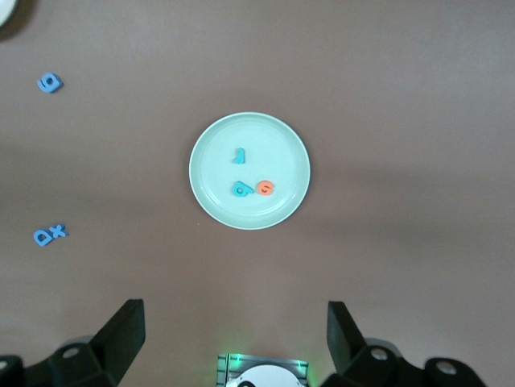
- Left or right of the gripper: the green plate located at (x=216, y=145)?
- left
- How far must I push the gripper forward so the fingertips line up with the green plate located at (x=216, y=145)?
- around 36.7 centimetres
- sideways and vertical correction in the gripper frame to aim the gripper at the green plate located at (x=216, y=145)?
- 5.6 centimetres to the left / 9.9 centimetres up
